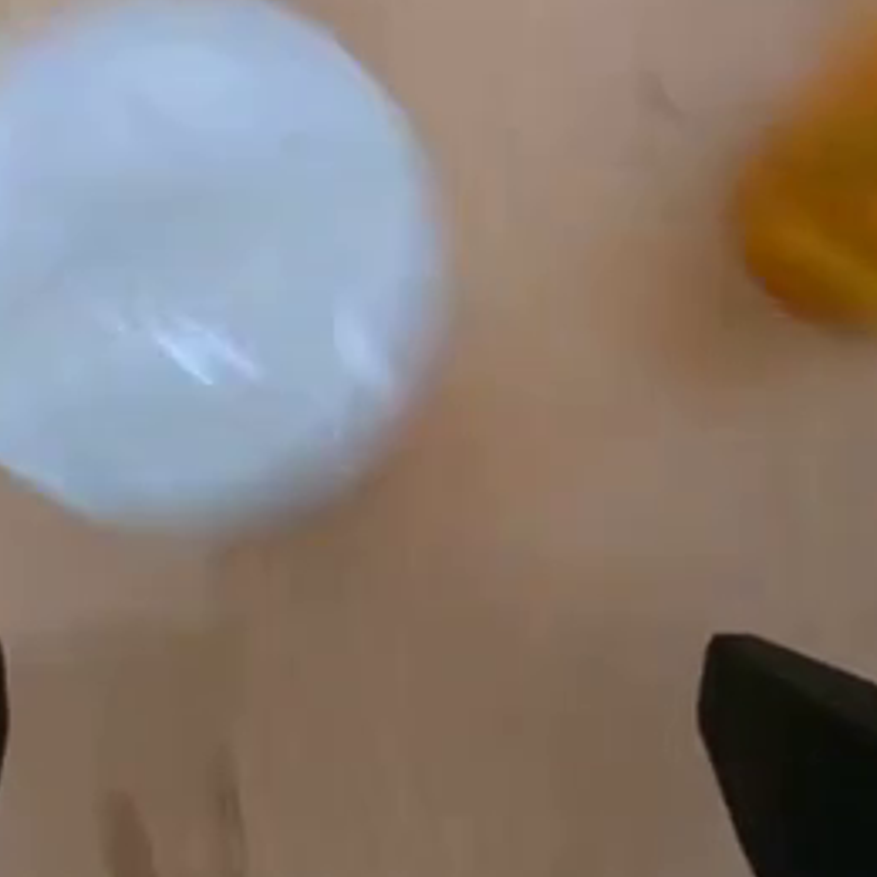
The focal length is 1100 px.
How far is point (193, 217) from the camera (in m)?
0.092
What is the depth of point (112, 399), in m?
0.093
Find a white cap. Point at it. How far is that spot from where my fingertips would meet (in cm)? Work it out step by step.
Where the fingertips would meet: pixel (386, 695), depth ≈ 10.9 cm
White cap: pixel (170, 308), depth ≈ 9.2 cm
Forward = object depth - fingertip depth = 9.2 - 10.9 = -1.7 cm
Right of the fingertips ≈ -2.0 cm
Down from the fingertips ≈ -3.5 cm
Total distance = sqrt(forward^2 + right^2 + down^2) = sqrt((-1.7)^2 + (-2.0)^2 + (-3.5)^2) = 4.4 cm
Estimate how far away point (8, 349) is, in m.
0.093
